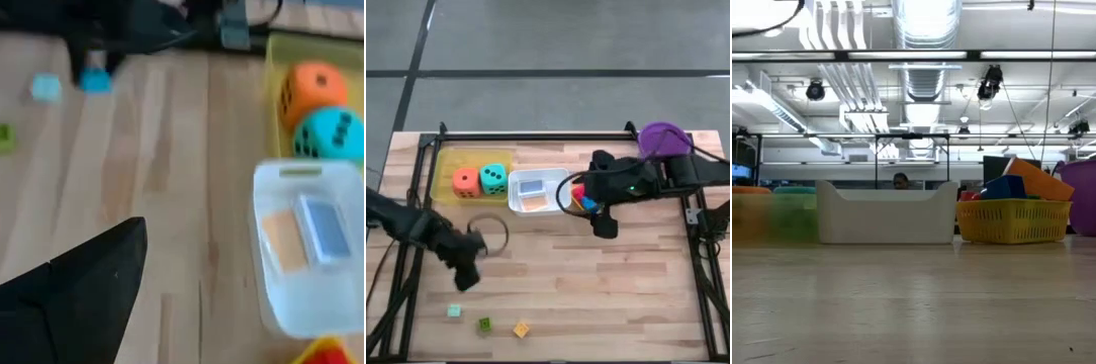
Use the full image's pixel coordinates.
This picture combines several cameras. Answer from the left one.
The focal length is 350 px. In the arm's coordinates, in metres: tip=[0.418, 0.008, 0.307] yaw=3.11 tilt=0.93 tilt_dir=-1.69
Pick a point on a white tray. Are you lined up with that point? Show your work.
White tray: pixel (321, 303)
Spot straight below the gripper: (209, 349)
Gap right in the picture ≈ 0.133 m
Gap up in the picture ≈ 0.051 m
Picture right, in the arm's axes = (cos(yaw), sin(yaw)) = (cos(3.11), sin(3.11)) = (-1.000, 0.032)
Picture up, in the arm's axes = (-sin(yaw), cos(yaw)) = (-0.032, -1.000)
Move = gap right × picture right + gap up × picture up = 0.133 × (-1.000, 0.032) + 0.051 × (-0.032, -1.000) = (-0.135, -0.047) m
Goal = tip + move = (0.418, 0.008) + (-0.135, -0.047) = (0.283, -0.039) m
Distance to move = √((-0.135)² + (-0.047)²) = 0.143 m
Lined up (within 0.02 m)? 0.143 ≥ 0.02, so no
